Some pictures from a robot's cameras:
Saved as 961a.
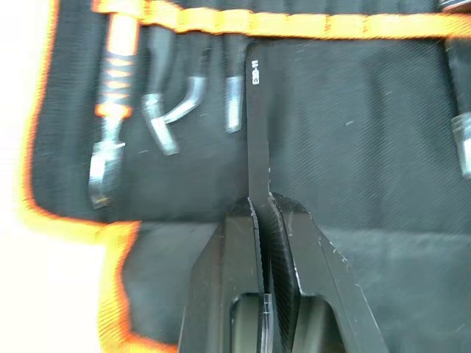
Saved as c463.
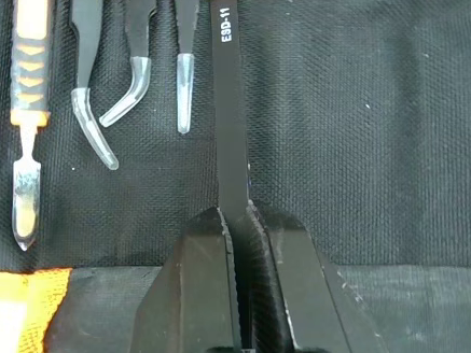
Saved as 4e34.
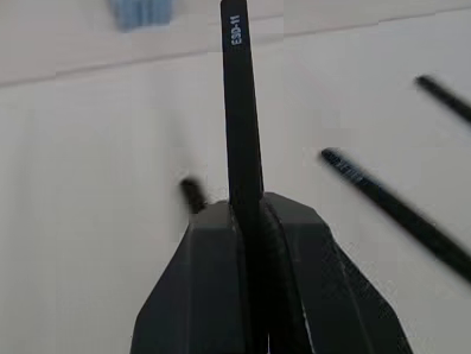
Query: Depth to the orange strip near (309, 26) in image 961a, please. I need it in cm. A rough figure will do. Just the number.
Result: 12
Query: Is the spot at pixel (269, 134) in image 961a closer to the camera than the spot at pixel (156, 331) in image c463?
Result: no
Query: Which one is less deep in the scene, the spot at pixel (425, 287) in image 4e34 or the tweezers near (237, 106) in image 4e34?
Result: tweezers near (237, 106) in image 4e34
